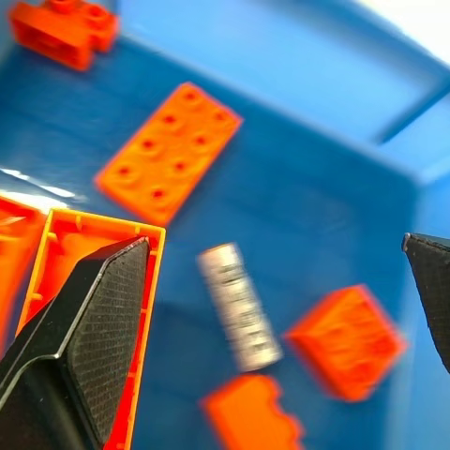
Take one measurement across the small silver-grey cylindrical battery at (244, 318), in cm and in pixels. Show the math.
Real span ≈ 4.6 cm
Endpoints: (216, 246), (263, 366)
Apparent span = √((263 − 216)² + (366 − 246)²) = 129 px
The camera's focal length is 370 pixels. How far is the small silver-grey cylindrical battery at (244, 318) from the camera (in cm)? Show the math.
Distance = focal length × real span / apparent span = 370 × 4.6 / 129 = 13.2 cm
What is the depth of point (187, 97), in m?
0.160
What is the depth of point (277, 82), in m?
0.170
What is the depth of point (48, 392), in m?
0.055
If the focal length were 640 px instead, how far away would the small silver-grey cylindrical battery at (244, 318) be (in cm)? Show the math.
Distance = focal length × real span / apparent span = 640 × 4.6 / 129 = 22.8 cm
